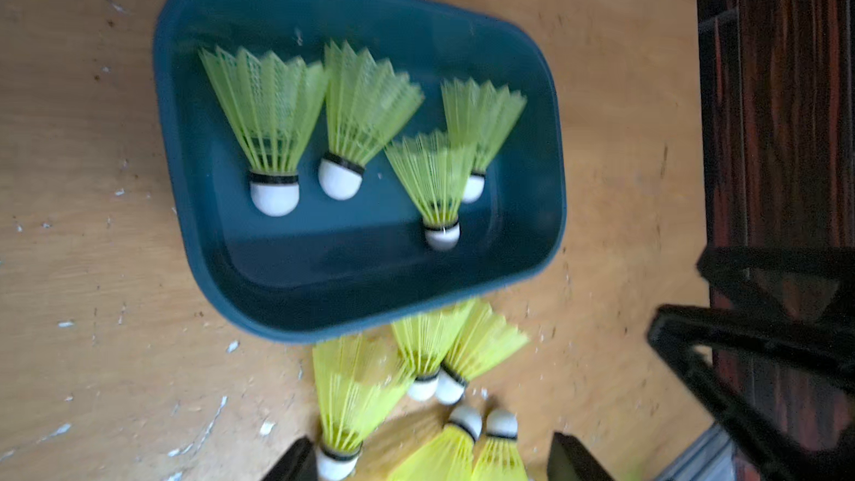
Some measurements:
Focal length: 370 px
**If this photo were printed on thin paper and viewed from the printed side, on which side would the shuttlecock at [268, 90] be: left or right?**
Left

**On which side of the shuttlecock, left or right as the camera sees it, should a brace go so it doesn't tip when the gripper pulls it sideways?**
Right

